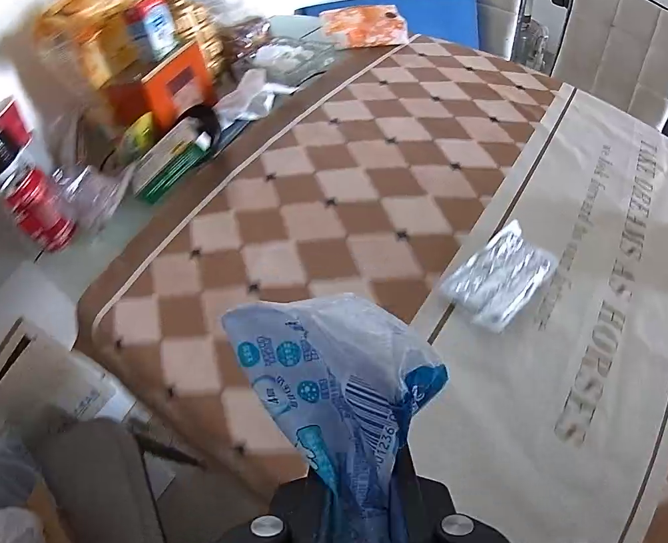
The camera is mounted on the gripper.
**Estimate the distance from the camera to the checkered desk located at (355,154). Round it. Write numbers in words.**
forty-five centimetres

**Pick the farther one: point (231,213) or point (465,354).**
point (231,213)

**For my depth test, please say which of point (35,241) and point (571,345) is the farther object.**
point (35,241)

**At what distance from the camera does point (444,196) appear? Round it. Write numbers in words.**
forty-one centimetres

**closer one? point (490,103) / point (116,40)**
point (116,40)

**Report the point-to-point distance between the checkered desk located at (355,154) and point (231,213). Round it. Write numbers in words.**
fifteen centimetres

